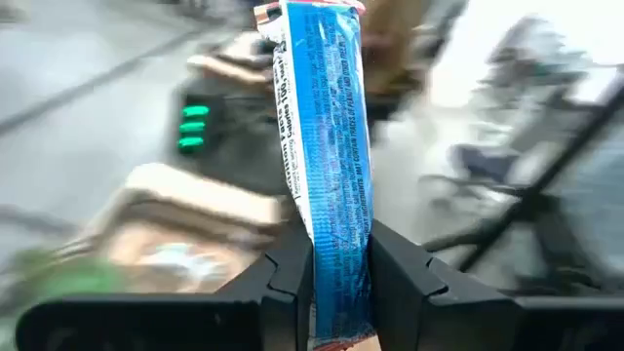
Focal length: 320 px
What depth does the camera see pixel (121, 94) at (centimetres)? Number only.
276.2

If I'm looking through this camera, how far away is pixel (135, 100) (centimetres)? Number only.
275.2

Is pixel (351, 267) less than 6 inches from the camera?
yes

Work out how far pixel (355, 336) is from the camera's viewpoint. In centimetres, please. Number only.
8.7

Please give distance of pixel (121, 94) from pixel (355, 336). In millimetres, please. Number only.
3270

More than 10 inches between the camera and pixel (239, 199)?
yes

